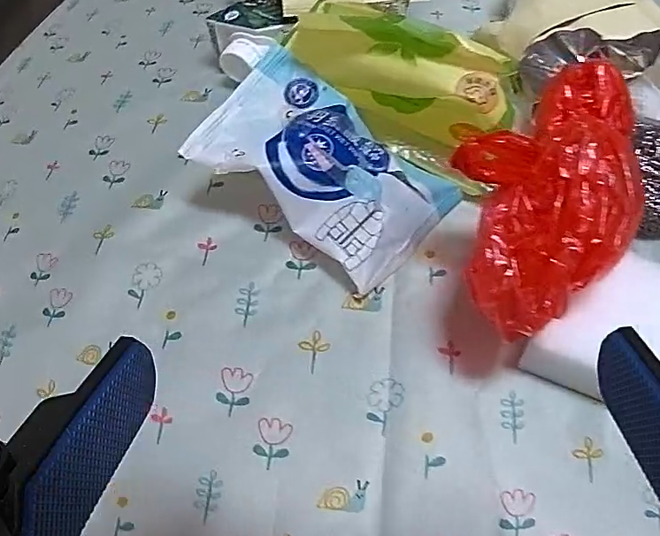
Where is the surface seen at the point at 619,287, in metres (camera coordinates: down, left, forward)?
(0.013, -0.133, 0.227)

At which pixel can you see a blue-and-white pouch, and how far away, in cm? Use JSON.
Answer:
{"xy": [322, 169], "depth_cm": 25.7}

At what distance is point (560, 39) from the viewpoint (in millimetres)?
279

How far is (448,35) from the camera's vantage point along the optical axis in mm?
253

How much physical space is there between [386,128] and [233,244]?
10.3 centimetres

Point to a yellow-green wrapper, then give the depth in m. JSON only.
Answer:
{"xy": [406, 67], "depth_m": 0.255}

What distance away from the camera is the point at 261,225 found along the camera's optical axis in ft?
0.97

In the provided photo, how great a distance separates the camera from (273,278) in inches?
10.91

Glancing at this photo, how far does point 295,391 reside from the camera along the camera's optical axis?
244 millimetres

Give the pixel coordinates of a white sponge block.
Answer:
(645,319)

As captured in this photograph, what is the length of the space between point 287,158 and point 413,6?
9.55 inches

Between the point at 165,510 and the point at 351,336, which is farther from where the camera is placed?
the point at 351,336

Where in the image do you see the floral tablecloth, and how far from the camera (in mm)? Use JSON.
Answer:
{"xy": [158, 310], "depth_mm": 268}

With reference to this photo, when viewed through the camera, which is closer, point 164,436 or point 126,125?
point 164,436

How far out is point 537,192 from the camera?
19.5 centimetres

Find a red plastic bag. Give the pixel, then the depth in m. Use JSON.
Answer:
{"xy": [556, 195], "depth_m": 0.189}

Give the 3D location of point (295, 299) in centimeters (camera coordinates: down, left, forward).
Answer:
(1.6, 1.7, 26.9)

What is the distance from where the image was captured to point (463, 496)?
213mm

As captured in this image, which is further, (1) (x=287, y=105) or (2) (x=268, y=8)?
(2) (x=268, y=8)

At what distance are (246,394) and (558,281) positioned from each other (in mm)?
143

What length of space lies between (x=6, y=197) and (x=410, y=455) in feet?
0.95

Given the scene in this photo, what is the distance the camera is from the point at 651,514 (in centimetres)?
19.7
